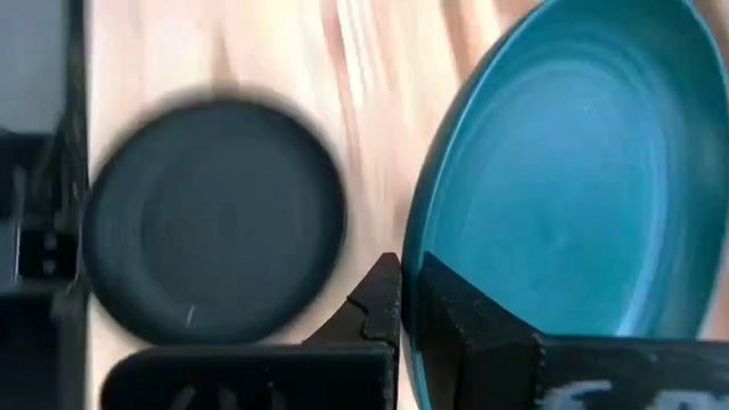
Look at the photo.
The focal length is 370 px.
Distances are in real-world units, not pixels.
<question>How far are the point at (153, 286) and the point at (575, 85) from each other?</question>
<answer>Roughly 30.0 centimeters.</answer>
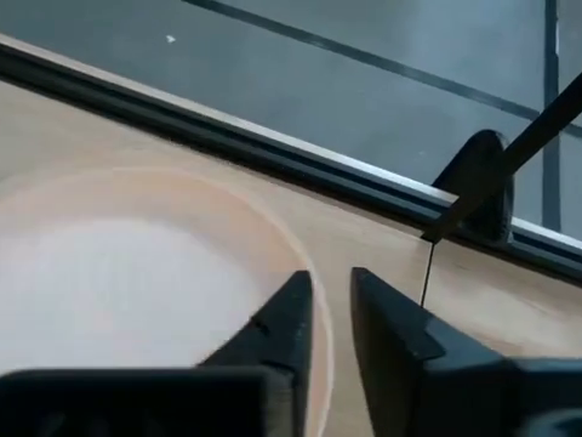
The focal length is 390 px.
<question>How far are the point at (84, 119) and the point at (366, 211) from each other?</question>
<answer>Roughly 19.8 centimeters.</answer>
